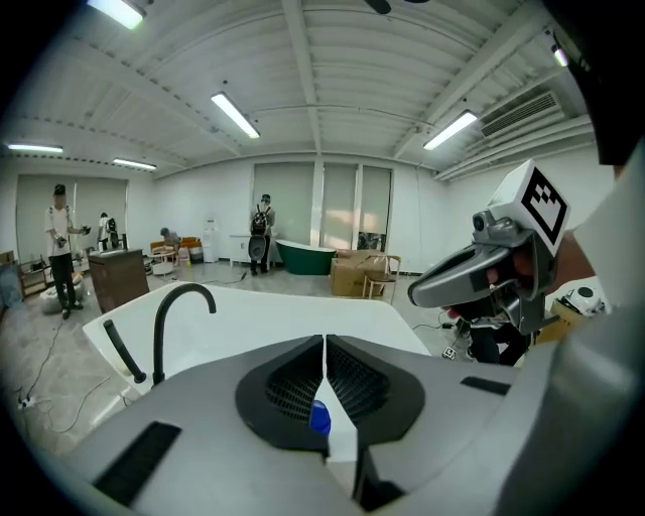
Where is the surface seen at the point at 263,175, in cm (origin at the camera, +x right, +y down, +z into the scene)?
(-149.0, -206.1, 333.9)

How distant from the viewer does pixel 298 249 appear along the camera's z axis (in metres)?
2.925

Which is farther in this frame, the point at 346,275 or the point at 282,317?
the point at 346,275

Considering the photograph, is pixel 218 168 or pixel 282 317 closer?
pixel 282 317

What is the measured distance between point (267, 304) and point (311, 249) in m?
2.272

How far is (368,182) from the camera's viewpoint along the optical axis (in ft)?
10.866

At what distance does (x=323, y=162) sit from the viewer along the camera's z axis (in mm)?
3180

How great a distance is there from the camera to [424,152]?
102.57 inches

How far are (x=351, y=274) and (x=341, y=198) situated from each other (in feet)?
6.742

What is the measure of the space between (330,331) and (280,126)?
3367 mm

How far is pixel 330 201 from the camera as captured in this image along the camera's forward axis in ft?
11.344

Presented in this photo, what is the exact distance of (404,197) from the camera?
3203 mm

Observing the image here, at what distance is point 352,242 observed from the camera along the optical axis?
361.2 cm

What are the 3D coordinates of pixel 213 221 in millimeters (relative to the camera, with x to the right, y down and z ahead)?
(-2867, -984, 3374)

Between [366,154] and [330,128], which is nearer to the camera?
[330,128]

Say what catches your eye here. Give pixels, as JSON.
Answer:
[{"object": "blue cap", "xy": [318, 415]}]

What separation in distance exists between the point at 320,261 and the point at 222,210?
291.1 centimetres

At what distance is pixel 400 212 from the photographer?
3.276 metres
